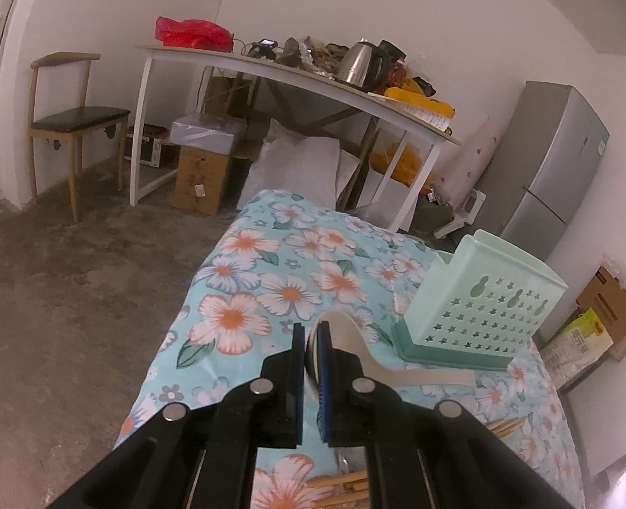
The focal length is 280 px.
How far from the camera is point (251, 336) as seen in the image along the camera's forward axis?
20.7cm

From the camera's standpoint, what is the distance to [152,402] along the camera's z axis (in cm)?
14.5

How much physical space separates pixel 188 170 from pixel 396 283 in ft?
3.461

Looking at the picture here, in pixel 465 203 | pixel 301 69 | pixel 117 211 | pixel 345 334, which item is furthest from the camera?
pixel 465 203

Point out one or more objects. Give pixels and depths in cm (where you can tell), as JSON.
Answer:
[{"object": "white spoon", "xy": [351, 346]}, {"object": "floral table", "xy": [261, 269], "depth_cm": 28.6}]

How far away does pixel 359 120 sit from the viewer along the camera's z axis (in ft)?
5.676

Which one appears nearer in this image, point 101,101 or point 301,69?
point 301,69

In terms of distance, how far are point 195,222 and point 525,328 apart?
1204 mm

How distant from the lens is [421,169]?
2.812 ft

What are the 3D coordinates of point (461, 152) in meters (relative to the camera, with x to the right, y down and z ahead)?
(1.168, -0.815, 1.869)

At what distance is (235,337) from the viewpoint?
0.201m

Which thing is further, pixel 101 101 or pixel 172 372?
pixel 101 101

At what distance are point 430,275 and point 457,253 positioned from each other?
0.041m

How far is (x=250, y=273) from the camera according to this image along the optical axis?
0.275 m

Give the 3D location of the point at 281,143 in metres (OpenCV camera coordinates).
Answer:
(-0.141, -0.508, 1.194)

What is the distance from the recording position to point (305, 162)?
4.460ft

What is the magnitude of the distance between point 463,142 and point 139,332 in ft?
7.693

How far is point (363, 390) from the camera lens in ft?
0.239
